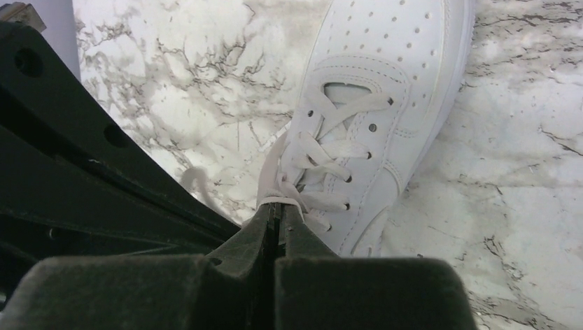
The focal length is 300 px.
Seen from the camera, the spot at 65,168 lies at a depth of ten centimetres.
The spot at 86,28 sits forty-seven centimetres from the camera.
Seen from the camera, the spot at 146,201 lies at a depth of twelve centimetres.
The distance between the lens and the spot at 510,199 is eighteen centimetres.
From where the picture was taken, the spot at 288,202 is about fourteen centimetres away.
